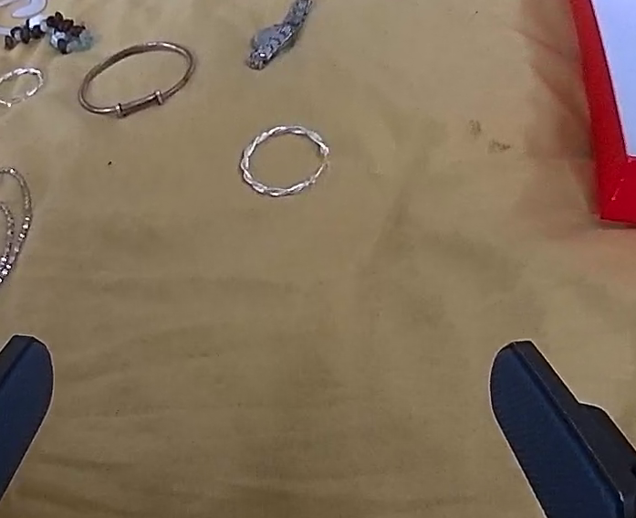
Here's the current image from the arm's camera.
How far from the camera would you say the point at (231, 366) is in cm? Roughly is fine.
20

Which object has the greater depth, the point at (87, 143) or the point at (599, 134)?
point at (87, 143)

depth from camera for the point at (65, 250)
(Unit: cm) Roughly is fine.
23

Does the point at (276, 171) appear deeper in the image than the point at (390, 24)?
nope

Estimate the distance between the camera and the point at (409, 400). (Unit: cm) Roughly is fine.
19

